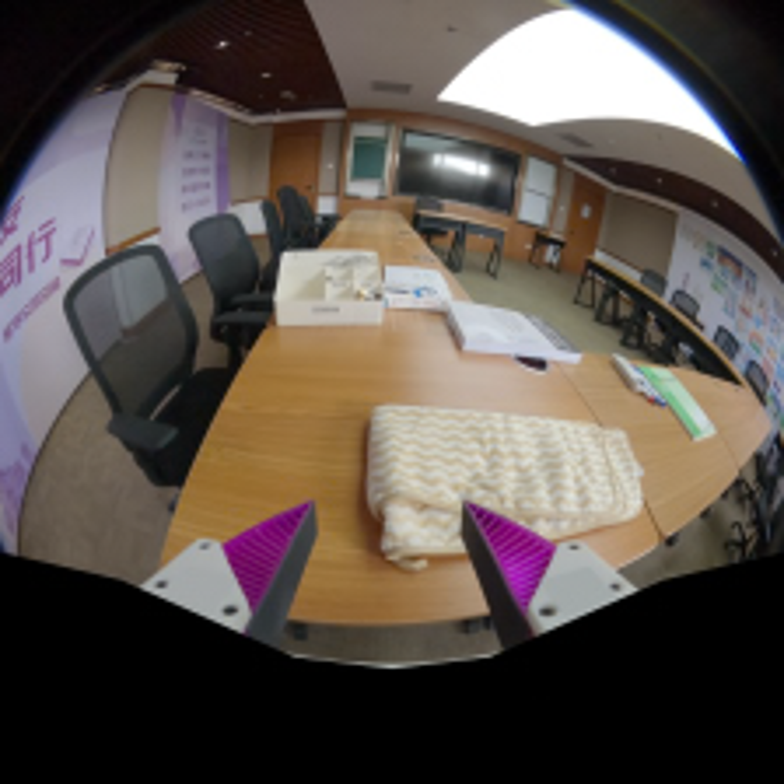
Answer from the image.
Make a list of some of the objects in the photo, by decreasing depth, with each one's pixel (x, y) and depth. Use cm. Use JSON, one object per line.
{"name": "wooden door", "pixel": [582, 229], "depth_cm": 517.1}
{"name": "large black display screen", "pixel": [474, 173], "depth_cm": 443.4}
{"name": "black mesh office chair", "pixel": [432, 204], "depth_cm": 429.0}
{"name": "wooden door", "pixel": [295, 152], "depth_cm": 404.6}
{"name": "black mesh office chair", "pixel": [320, 225], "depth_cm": 230.4}
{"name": "black mesh office chair", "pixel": [299, 232], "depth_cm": 228.1}
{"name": "black mesh office chair", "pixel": [274, 232], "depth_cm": 162.3}
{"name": "black mesh office chair", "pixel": [222, 246], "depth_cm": 111.0}
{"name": "white thick book", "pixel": [404, 285], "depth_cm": 76.4}
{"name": "white storage box", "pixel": [341, 285], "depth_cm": 59.1}
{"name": "white thick book", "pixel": [477, 327], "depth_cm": 58.9}
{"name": "cream striped folded blanket", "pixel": [551, 477], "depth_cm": 30.3}

